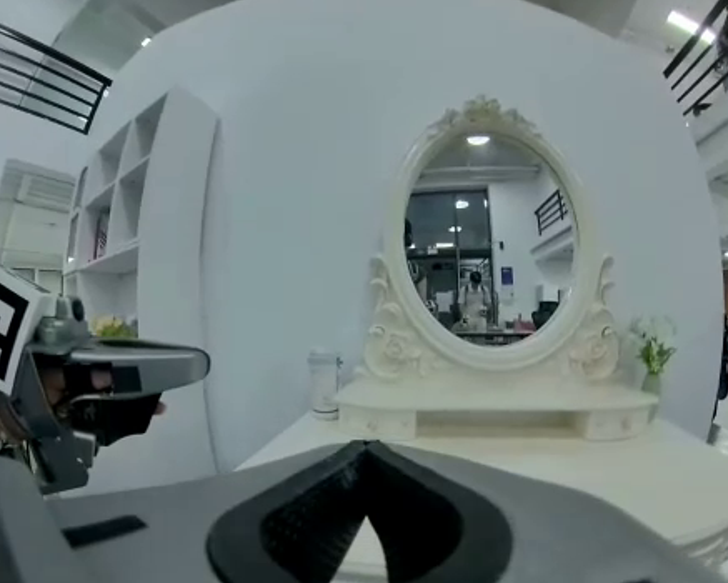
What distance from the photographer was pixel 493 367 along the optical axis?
535 millimetres

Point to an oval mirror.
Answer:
(478, 254)

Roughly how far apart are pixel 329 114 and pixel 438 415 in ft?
3.187

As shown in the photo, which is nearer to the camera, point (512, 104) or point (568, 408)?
point (568, 408)

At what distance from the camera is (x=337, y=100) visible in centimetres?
75.8

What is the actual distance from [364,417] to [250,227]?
704mm

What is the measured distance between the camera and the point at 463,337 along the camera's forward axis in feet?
1.889

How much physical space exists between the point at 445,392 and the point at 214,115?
4.468ft

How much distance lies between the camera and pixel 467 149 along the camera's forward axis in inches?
24.54

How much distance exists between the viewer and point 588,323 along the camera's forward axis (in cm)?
48.1

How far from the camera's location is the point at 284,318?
2.472 ft

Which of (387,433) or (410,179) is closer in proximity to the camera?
(387,433)

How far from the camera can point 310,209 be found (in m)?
0.754

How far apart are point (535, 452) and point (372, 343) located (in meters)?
0.445

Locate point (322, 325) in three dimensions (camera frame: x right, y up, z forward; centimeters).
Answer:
(-12.2, -9.9, 71.8)

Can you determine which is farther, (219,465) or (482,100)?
(219,465)

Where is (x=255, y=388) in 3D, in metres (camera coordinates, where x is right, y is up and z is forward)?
(-0.369, -0.324, 0.767)

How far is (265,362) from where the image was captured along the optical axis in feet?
2.499
